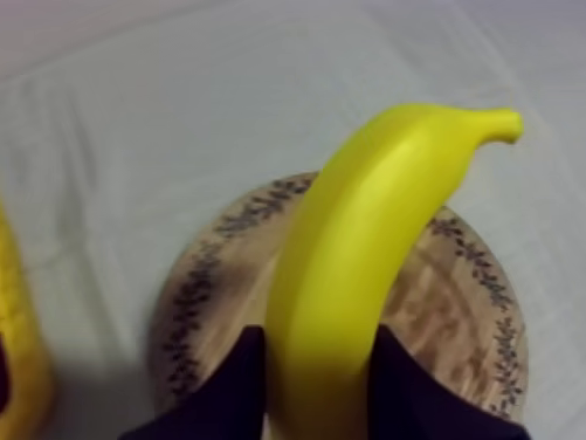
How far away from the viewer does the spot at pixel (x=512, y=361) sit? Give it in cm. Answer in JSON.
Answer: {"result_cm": 36.1}
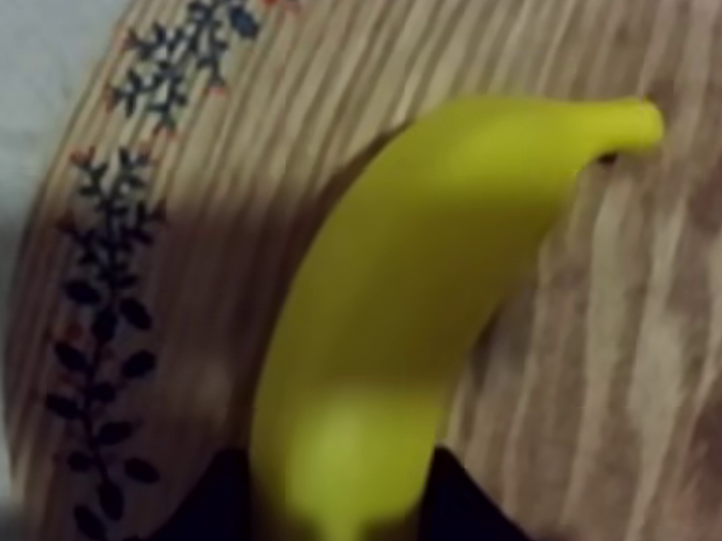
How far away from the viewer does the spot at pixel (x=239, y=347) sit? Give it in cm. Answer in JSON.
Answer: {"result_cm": 15.4}
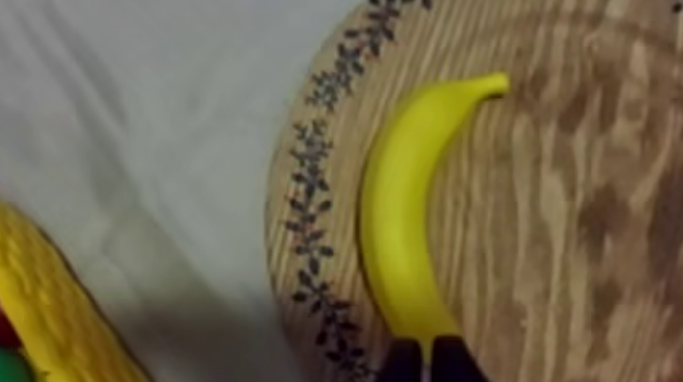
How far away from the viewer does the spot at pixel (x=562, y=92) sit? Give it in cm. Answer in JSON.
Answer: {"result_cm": 32.3}
